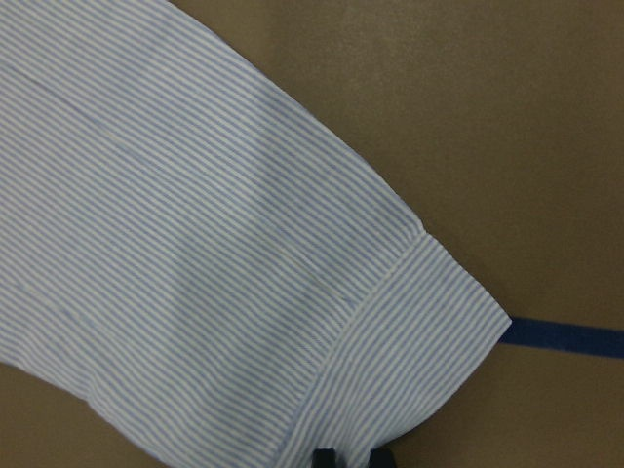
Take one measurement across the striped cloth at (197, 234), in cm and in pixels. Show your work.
Physical size ≈ 13.5 cm
Opposite edges: (68, 390), (302, 108)
Apparent size = √((302 − 68)² + (390 − 108)²) = 366 px
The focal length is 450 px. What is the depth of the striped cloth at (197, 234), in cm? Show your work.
Depth = focal length × physical size ÷ apparent size = 450 × 13.5 ÷ 366 = 16.6 cm
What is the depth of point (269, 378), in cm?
16.2
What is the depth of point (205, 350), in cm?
16.2
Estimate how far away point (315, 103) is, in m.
0.16
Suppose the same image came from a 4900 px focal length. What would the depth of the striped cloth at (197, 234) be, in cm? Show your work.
Depth = focal length × physical size ÷ apparent size = 4900 × 13.5 ÷ 366 = 180.7 cm
